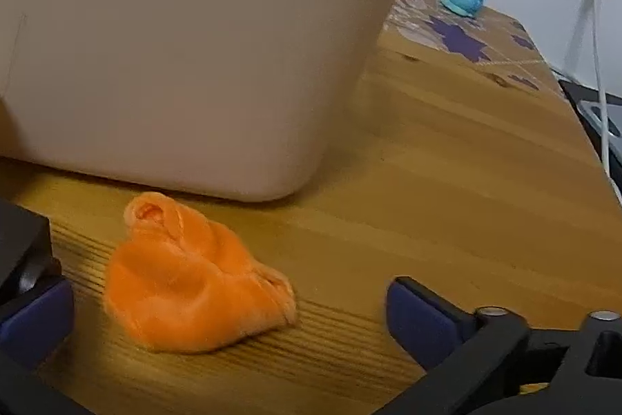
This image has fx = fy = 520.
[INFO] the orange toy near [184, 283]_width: 5.5 cm.
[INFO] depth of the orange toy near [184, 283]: 15.8 cm.
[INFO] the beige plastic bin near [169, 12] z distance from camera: 14.8 cm.
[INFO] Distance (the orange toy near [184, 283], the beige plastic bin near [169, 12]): 8.3 cm.
